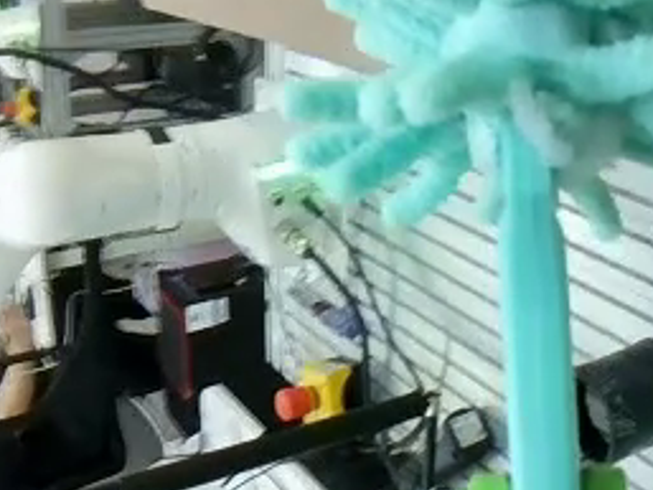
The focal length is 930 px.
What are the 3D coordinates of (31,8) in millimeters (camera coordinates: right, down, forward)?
(-744, -589, 2190)

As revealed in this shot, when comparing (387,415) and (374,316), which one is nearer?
(387,415)

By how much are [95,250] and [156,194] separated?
148.1 centimetres

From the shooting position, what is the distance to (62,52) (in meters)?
2.216

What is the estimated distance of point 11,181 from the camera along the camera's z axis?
88.1cm

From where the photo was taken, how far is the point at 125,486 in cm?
66.2

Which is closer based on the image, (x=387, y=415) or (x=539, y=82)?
(x=539, y=82)

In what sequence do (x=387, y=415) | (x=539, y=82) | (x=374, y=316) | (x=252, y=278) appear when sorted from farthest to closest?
(x=252, y=278) → (x=374, y=316) → (x=387, y=415) → (x=539, y=82)

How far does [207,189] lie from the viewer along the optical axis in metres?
1.003

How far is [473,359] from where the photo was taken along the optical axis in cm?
86.1

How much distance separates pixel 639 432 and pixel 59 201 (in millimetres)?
576

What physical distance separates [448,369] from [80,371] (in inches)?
74.91

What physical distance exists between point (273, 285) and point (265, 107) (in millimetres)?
241

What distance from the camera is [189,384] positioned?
2.296 metres

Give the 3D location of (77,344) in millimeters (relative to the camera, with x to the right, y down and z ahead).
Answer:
(-697, 270, 2504)

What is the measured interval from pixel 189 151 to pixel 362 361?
308 millimetres

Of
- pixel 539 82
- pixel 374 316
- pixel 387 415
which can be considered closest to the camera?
pixel 539 82

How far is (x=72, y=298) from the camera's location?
2.505 metres

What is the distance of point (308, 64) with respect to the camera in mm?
1067

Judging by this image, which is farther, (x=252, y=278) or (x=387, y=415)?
(x=252, y=278)

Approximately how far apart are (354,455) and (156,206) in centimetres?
35.5

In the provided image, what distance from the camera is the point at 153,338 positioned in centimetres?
274.7

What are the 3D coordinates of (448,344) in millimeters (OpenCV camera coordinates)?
(119, 97, 898)
